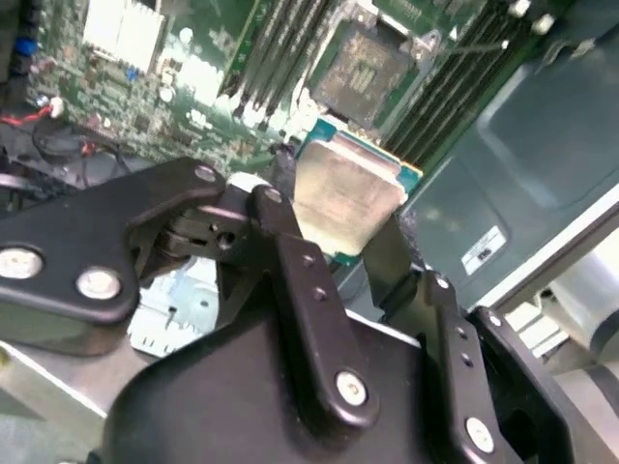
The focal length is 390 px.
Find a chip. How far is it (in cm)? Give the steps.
Position in the image: (368, 68)
Endpoints: (341, 114), (383, 43)
Size in the image = sqrt((383 - 341)**2 + (114 - 43)**2) = 82 px
True size ~ 5.6 cm
Distance from the camera = focal length * true size / size in the image = 390 * 5.6 / 82 = 26.6 cm
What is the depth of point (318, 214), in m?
0.150
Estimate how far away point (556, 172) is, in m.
0.201
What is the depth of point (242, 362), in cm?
6.4
